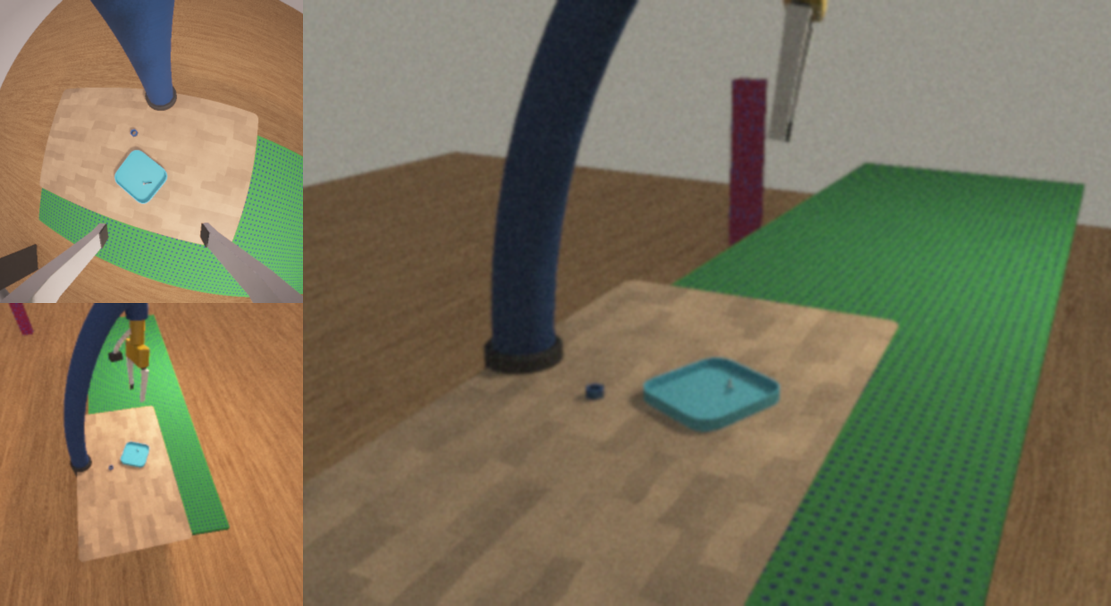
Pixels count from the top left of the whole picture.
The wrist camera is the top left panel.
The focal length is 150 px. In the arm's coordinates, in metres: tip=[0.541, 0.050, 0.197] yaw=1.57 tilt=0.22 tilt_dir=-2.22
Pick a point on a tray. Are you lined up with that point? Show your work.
Tray: at (139, 174)
Going straight down, the gripper lands at: (170, 197)
Gap right in the image: about -0.085 m
Gap up in the image: about 0.060 m
Image right, in the arm's axes = (cos(yaw), sin(yaw)) = (cos(1.57), sin(1.57)) = (0.001, 1.000)
Image up, in the arm's axes = (-sin(yaw), cos(yaw)) = (-1.000, 0.001)
Move = gap right * image right + gap up * image up = -0.085 * (0.001, 1.000) + 0.060 * (-1.000, 0.001) = (-0.060, -0.085) m
Target = tip + move = (0.541, 0.050) + (-0.060, -0.085) = (0.481, -0.035) m
Distance to move = sqrt((-0.060)^2 + (-0.085)^2) = 0.104 m
Lined up (within 0.02 m)? 0.104 >= 0.02, so no
